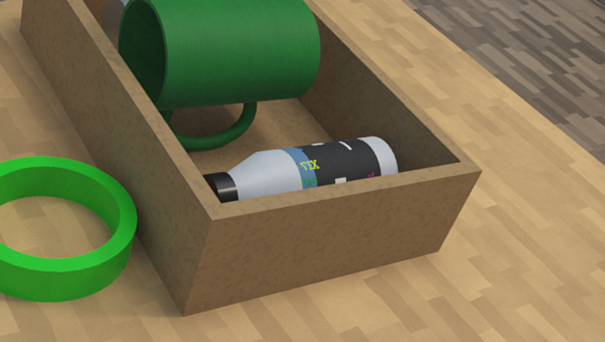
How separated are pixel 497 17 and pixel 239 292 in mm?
2725

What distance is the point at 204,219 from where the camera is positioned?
16.49 inches

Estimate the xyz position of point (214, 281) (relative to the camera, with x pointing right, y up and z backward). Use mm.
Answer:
(-49, -61, -448)

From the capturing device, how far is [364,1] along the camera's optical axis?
2.846ft

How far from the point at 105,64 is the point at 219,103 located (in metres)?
0.079

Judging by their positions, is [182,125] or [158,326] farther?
[182,125]

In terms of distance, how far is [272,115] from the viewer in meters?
0.637

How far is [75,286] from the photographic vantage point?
435mm

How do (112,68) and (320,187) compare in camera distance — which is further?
(112,68)

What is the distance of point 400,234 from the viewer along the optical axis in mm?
524

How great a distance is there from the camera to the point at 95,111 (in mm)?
523

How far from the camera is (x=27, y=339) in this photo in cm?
41.4

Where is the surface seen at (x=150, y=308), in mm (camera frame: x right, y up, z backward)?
(-85, -77, -453)

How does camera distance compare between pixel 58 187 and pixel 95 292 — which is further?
pixel 58 187

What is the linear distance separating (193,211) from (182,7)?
144 mm

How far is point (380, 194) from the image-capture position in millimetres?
479

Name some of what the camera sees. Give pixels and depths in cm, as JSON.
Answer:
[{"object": "mug", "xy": [219, 56], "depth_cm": 50.6}]

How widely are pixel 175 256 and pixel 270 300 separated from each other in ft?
0.224
